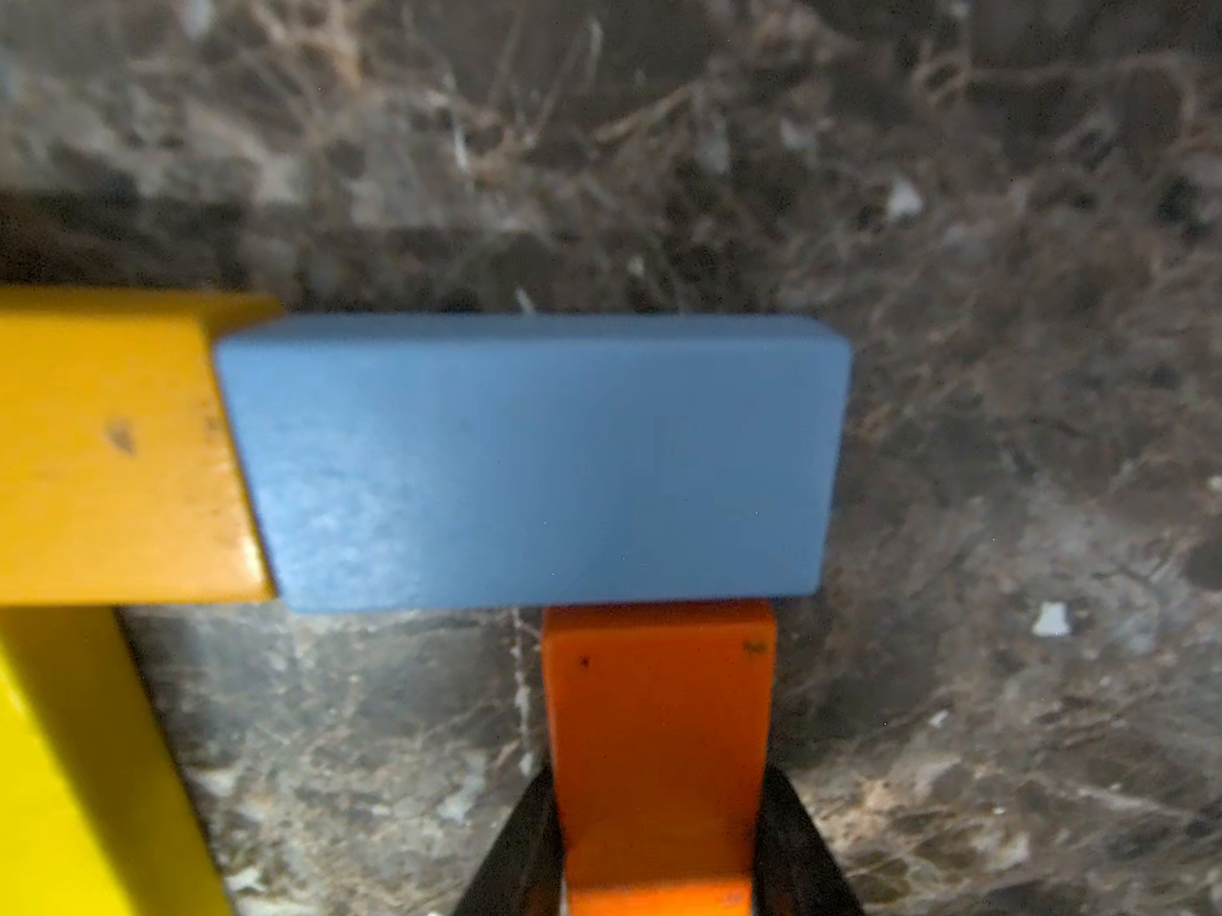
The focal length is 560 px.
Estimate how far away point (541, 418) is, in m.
0.06
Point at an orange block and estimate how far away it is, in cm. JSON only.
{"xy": [657, 674], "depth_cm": 7.3}
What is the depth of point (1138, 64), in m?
0.06
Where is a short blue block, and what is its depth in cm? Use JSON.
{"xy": [474, 459], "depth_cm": 5.7}
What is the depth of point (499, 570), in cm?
6.2
